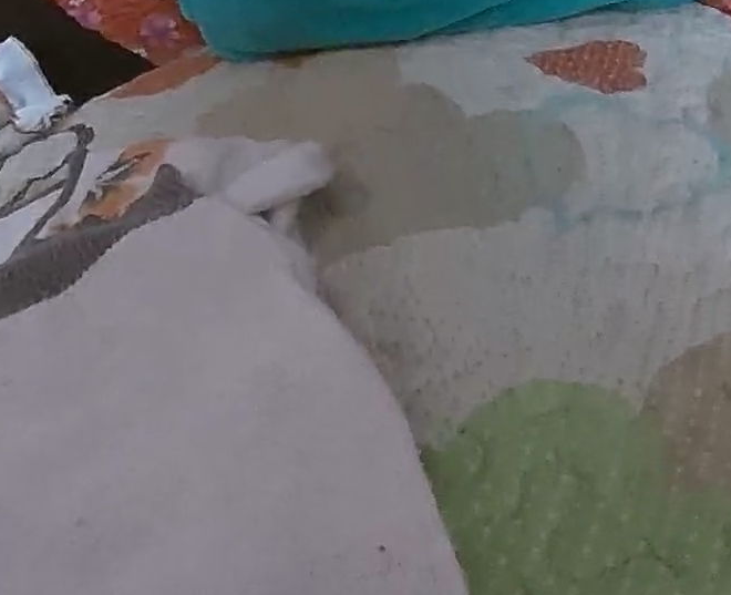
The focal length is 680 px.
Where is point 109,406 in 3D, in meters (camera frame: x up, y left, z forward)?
(-0.026, 0.067, 0.169)

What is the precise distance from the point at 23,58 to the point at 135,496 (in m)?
0.473

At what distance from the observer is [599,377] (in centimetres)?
16.9

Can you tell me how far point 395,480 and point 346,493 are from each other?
0.033 ft

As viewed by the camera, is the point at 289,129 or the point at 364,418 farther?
the point at 289,129

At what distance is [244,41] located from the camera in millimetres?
399

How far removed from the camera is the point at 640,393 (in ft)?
0.527

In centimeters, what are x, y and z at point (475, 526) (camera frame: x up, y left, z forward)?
(-4.9, -2.5, 14.2)

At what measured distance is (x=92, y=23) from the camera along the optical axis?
51.5 cm

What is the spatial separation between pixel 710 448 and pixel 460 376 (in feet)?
0.224

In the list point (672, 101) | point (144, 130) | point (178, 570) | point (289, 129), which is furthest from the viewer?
point (144, 130)

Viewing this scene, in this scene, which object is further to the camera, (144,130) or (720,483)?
(144,130)

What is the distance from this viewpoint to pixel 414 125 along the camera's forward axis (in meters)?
0.297

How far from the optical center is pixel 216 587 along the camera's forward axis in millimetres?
120

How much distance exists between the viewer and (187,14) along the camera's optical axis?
18.33 inches

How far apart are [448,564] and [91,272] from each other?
16.1cm

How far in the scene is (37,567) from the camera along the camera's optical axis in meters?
0.136

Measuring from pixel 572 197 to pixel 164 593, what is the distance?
0.186 metres

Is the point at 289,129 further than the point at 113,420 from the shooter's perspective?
Yes

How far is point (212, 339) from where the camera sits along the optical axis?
176mm

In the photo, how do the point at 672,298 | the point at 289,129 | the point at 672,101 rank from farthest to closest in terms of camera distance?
the point at 289,129 > the point at 672,101 > the point at 672,298

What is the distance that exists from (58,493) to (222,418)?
4.6 cm

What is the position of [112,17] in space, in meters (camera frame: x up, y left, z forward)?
(0.248, 0.203, 0.518)
